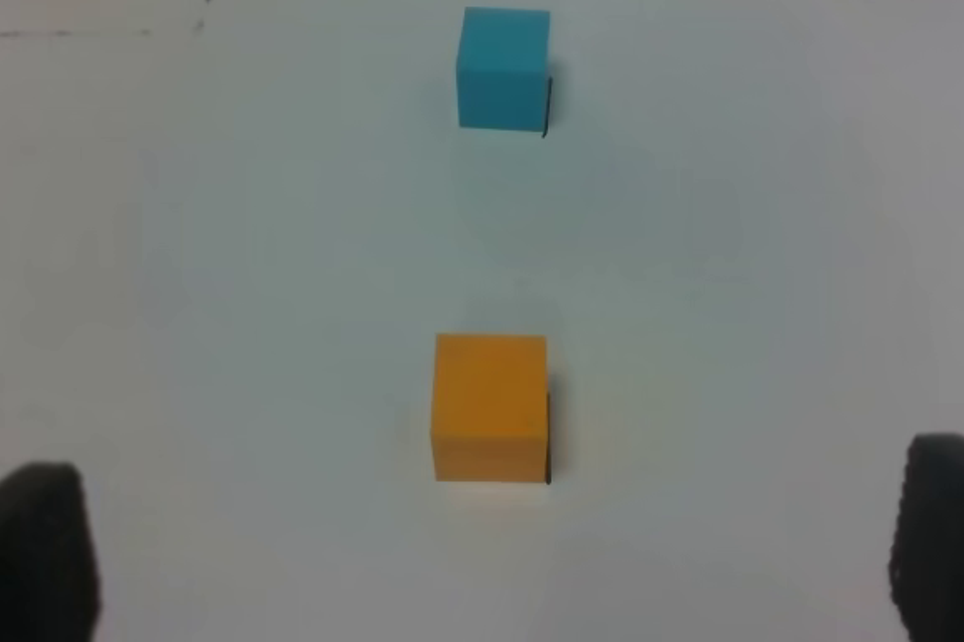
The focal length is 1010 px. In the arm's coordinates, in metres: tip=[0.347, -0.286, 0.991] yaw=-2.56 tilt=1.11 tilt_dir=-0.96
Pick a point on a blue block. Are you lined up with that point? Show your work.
Blue block: pixel (502, 67)
Going straight down, the gripper lands: below the picture
Gap right in the picture: about 0.022 m
Gap up in the picture: about 0.307 m
Picture right, in the arm's axes = (cos(yaw), sin(yaw)) = (cos(-2.56), sin(-2.56)) = (-0.836, -0.549)
Picture up, in the arm's axes = (-sin(yaw), cos(yaw)) = (0.549, -0.836)
Move = gap right * picture right + gap up * picture up = 0.022 * (-0.836, -0.549) + 0.307 * (0.549, -0.836) = (0.150, -0.269) m
New position = tip + move = (0.347, -0.286) + (0.150, -0.269) = (0.497, -0.555) m
Length of the move = sqrt(0.150^2 + (-0.269)^2) = 0.308 m
Lined up (within 0.02 m)? 0.308 >= 0.02, so no
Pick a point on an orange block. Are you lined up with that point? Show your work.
Orange block: pixel (492, 403)
Going straight down, the gripper lands: below the picture
Gap right in the picture: about 0.010 m
Gap up in the picture: about 0.136 m
Picture right, in the arm's axes = (cos(yaw), sin(yaw)) = (cos(-2.56), sin(-2.56)) = (-0.836, -0.549)
Picture up, in the arm's axes = (-sin(yaw), cos(yaw)) = (0.549, -0.836)
Move = gap right * picture right + gap up * picture up = 0.010 * (-0.836, -0.549) + 0.136 * (0.549, -0.836) = (0.066, -0.119) m
New position = tip + move = (0.347, -0.286) + (0.066, -0.119) = (0.413, -0.405) m
Length of the move = sqrt(0.066^2 + (-0.119)^2) = 0.136 m
Lined up (within 0.02 m)? 0.136 >= 0.02, so no
